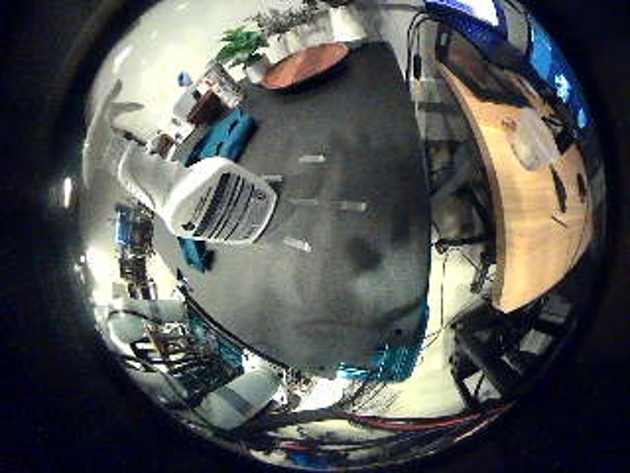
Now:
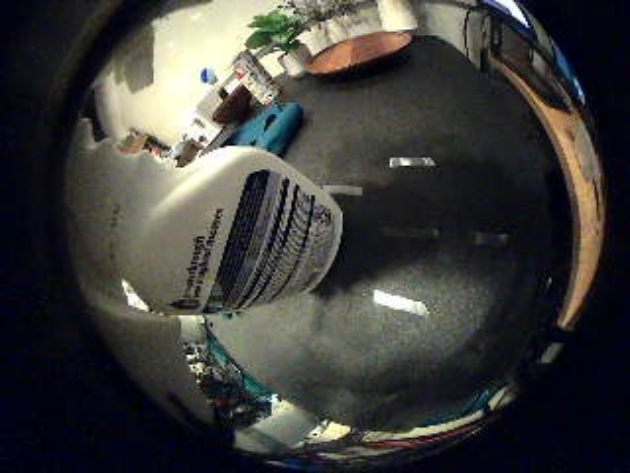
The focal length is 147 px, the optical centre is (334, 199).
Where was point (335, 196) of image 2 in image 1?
[269, 181]
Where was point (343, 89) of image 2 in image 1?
[287, 100]
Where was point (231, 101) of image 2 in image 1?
[202, 106]
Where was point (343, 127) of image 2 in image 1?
[280, 133]
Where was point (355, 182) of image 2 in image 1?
[281, 172]
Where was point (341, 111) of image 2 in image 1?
[282, 120]
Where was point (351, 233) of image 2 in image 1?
[276, 203]
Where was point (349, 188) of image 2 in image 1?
[277, 176]
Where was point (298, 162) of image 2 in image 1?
[250, 159]
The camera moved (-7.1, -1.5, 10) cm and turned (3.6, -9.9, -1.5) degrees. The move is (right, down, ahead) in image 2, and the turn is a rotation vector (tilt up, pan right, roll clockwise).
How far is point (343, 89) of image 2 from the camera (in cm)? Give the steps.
Match in image 1: (287, 100)
Lens distortion: too large to triangulate
Depth by eye: about 24.3 cm
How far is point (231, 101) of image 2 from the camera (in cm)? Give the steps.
Match in image 1: (202, 106)
Lens distortion: too large to triangulate
Depth by eye: about 34.7 cm
